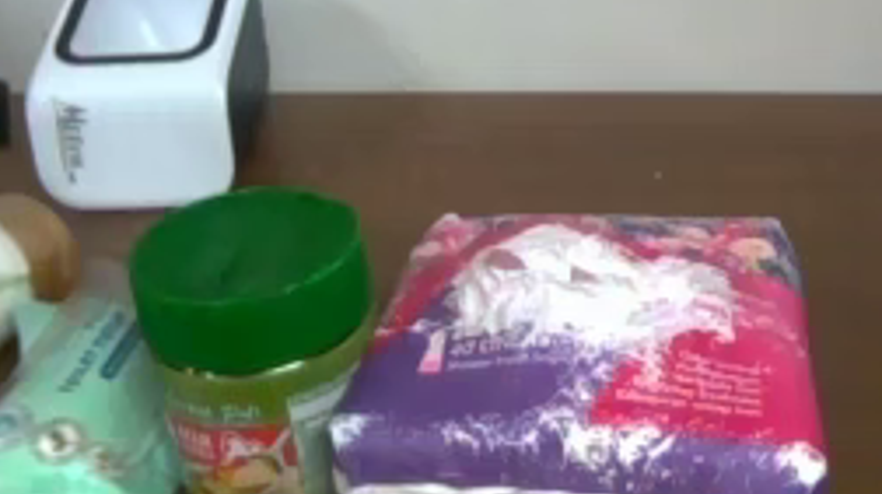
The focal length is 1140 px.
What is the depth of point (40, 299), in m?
0.406
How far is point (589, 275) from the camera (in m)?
0.331
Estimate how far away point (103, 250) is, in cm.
49.3
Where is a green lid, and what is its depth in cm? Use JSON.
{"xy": [250, 278], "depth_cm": 30.8}
